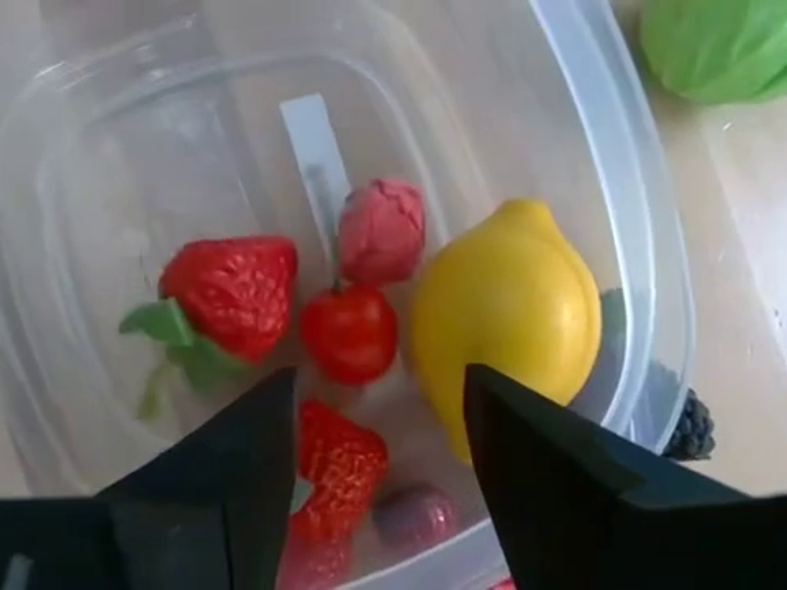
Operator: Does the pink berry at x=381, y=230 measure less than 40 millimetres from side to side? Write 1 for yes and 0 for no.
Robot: 1
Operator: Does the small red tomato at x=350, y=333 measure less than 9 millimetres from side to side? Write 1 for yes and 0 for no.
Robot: 0
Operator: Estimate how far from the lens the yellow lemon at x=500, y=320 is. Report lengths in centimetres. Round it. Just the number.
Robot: 11
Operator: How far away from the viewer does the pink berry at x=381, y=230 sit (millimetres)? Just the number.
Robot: 127
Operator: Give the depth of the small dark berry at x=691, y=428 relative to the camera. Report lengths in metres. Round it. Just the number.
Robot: 0.14
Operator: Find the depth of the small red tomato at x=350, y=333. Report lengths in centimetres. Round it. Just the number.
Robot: 13
